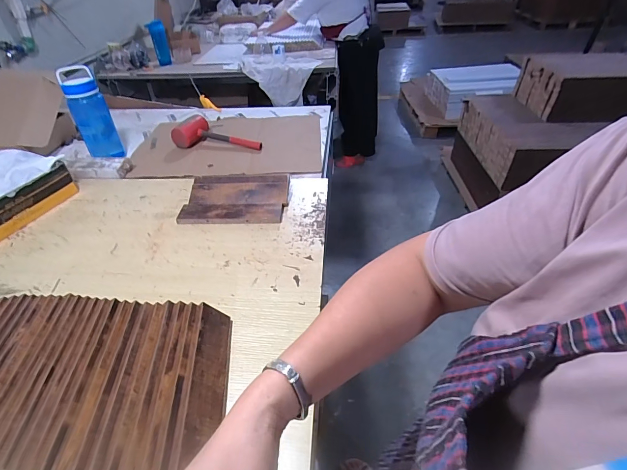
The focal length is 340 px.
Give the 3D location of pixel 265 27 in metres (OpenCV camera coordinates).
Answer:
(-0.334, -1.428, 2.275)

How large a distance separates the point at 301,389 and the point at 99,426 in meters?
0.321

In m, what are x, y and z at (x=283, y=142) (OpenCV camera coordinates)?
(-0.108, -0.324, 1.178)

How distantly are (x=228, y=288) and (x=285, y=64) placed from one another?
5.479 ft

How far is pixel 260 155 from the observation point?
111.7 cm

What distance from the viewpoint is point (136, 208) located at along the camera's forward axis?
87.1cm

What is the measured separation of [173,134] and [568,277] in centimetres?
116.8

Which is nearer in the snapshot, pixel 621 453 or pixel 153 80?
pixel 621 453

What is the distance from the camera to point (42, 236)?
31.23 inches

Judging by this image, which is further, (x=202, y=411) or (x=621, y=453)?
(x=202, y=411)

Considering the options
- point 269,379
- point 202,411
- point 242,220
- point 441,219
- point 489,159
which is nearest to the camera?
point 269,379

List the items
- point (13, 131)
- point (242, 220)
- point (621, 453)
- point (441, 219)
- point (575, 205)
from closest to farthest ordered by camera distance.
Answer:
point (621, 453) → point (575, 205) → point (242, 220) → point (13, 131) → point (441, 219)

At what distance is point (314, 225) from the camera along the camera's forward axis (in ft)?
2.569

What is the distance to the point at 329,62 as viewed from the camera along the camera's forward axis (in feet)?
6.233

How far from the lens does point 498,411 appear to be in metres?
0.211

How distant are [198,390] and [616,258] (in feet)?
1.497

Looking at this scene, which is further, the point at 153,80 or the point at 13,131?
the point at 153,80

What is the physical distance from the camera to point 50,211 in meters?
0.872

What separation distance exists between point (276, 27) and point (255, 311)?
2278mm

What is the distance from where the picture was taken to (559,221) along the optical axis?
0.724ft

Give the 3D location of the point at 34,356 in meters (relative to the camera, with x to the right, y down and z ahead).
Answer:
(-0.410, 0.177, 0.488)

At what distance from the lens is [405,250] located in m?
0.342

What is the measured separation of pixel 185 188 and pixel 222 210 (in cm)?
19.0
